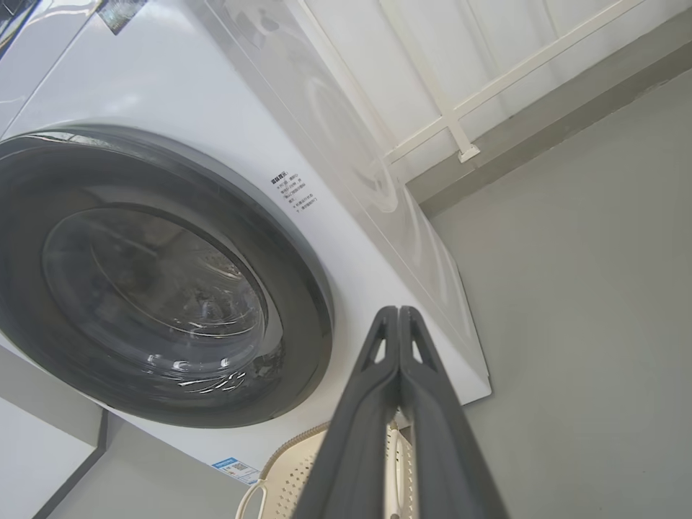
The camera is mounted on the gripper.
> In this photo, does the spot at pixel x=1, y=138 lie less than 30 in from the point the shot was taken from? True or false?
True.
> I'd like the distance from the camera to the spot at pixel x=342, y=358. (Unit: inches) Leave out the unit.
20.9
> If I'm looking through this camera, how far away is the spot at pixel x=666, y=294 (inches)? Leave out the unit.
19.8
> Is it the spot at pixel x=266, y=428 or the spot at pixel x=680, y=298 that's closer to the camera?
spot at pixel x=680, y=298
> Can you tell how far the spot at pixel x=96, y=280 is from the camera (inches)? Leave out the unit.
21.3
